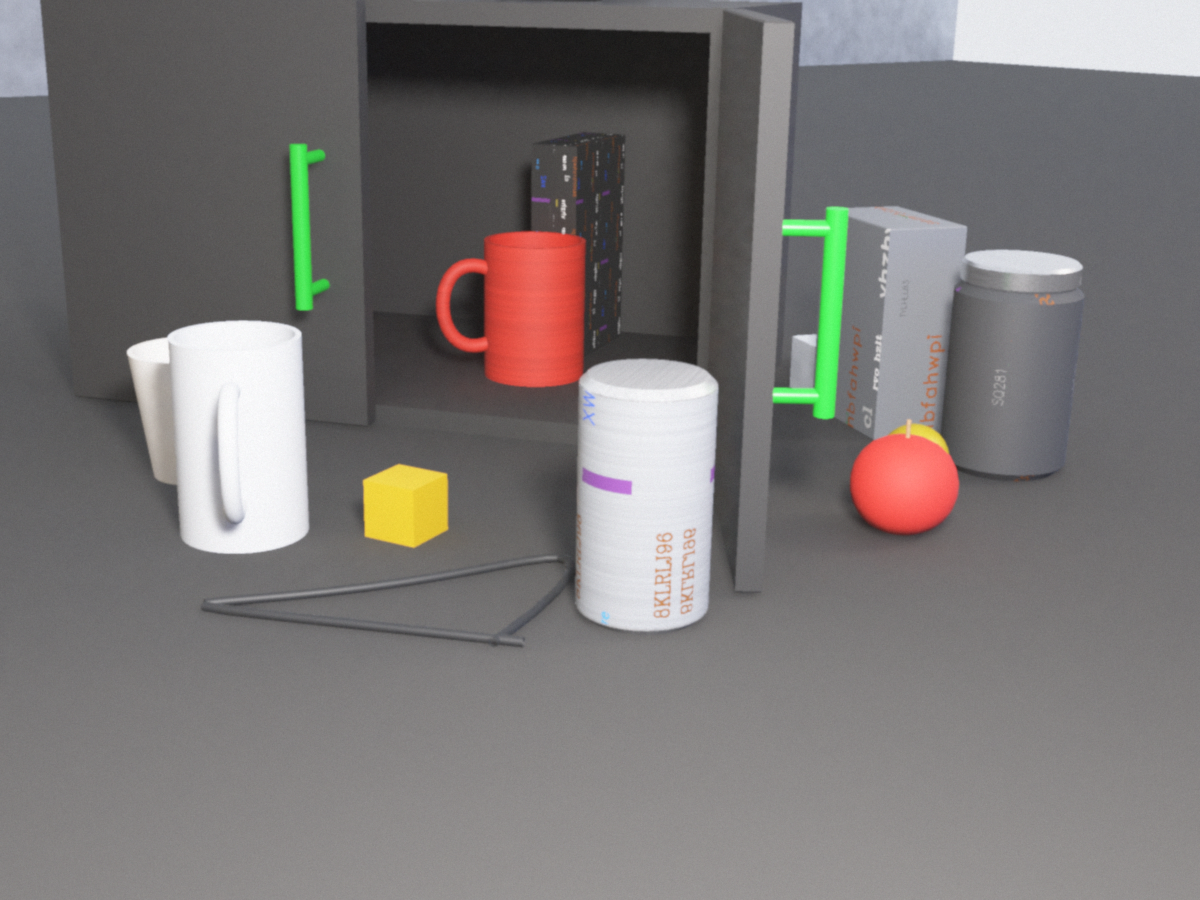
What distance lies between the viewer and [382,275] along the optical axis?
132.6 cm

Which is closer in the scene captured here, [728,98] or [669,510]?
[669,510]

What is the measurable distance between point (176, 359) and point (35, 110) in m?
2.665

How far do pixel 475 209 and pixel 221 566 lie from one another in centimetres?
56.0

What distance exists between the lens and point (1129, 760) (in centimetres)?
62.2

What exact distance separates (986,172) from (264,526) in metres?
1.936

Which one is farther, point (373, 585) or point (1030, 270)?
point (1030, 270)

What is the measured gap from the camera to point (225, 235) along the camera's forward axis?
3.379 ft

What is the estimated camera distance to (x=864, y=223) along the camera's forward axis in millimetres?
1030

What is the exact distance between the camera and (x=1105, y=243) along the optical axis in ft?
6.064

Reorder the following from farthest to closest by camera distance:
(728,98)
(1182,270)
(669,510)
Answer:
(1182,270)
(728,98)
(669,510)

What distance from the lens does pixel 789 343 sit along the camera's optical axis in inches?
51.70

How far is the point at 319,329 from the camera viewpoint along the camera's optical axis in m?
1.031

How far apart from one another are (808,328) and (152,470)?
0.641 meters

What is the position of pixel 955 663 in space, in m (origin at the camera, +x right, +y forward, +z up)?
(0.166, 0.706, -0.099)

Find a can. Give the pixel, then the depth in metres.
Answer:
[645, 494], 0.704 metres

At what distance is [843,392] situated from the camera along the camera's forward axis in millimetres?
1078

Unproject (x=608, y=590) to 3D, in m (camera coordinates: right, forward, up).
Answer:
(0.004, 0.724, -0.067)
